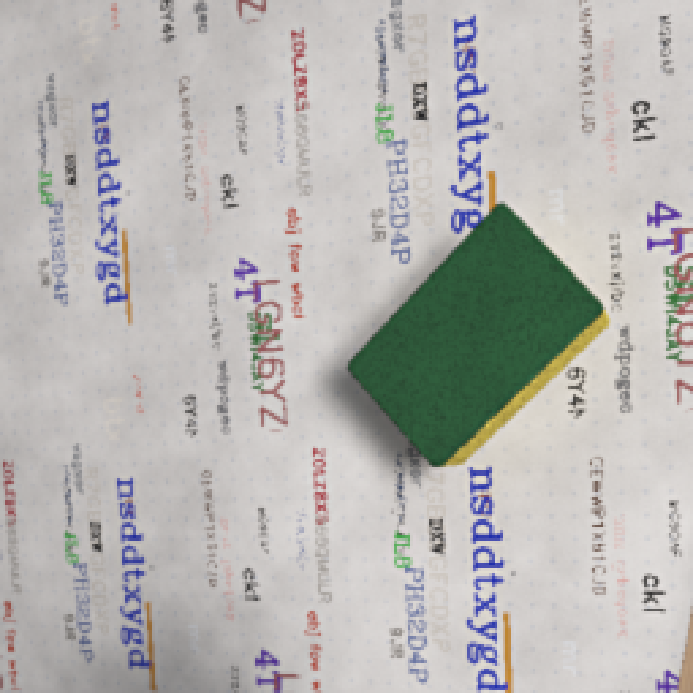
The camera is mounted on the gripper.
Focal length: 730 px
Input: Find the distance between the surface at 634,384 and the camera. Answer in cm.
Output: The surface at 634,384 sits 29.7 cm from the camera.
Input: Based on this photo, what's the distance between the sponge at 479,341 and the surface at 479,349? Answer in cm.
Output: Measured in 3D, the distance from the sponge at 479,341 to the surface at 479,349 is 0.3 cm.
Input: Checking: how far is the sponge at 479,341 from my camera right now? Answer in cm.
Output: The distance between the lens and the sponge at 479,341 is 28.8 cm.
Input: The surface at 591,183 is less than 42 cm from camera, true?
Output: Yes.
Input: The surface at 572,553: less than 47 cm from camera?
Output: Yes.
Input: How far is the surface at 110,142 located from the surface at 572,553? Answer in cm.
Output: A string stretched from the surface at 110,142 to the surface at 572,553 would measure 31.3 cm.
